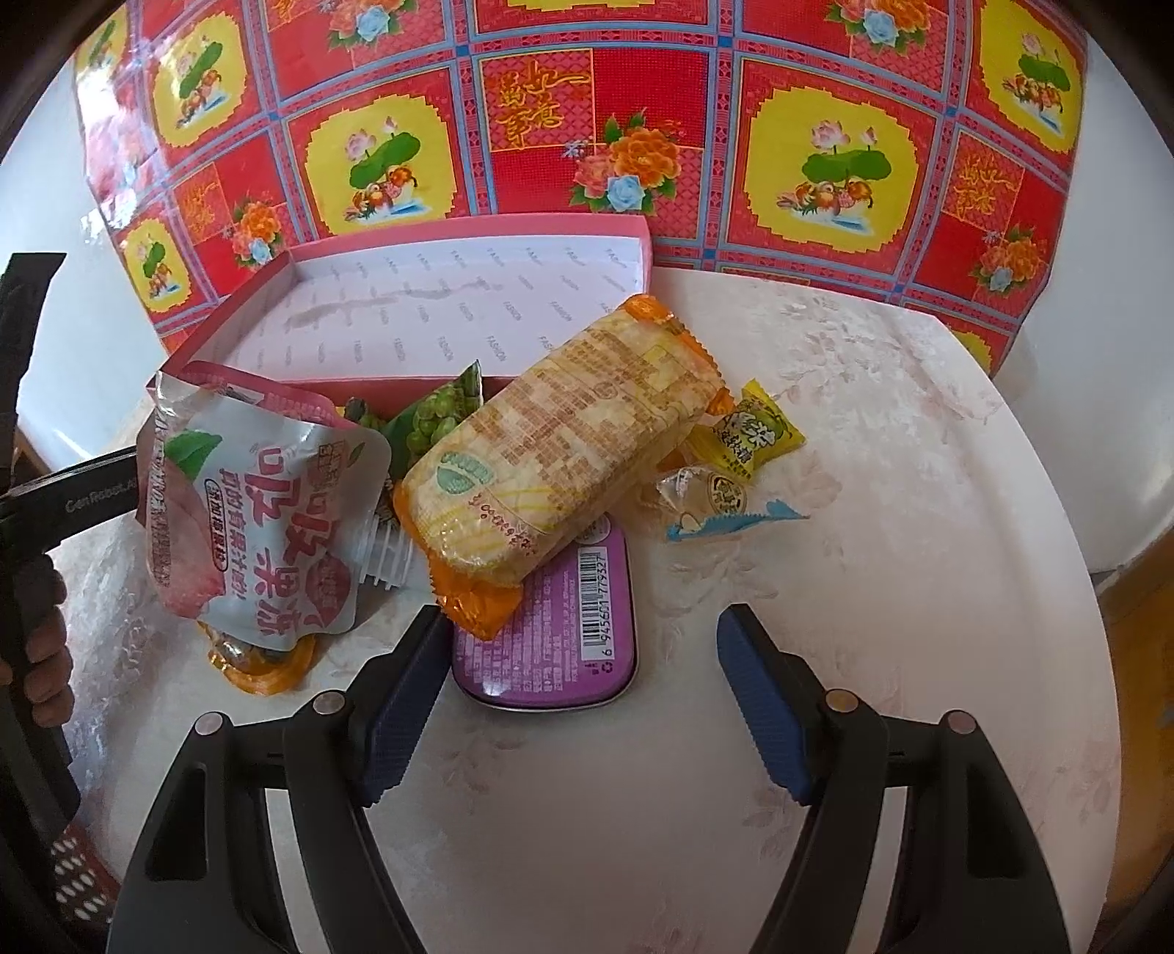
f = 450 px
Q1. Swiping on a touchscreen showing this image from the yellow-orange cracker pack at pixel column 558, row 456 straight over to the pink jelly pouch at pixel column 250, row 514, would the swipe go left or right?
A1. left

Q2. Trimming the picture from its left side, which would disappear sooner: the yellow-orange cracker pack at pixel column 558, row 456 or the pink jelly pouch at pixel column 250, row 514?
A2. the pink jelly pouch

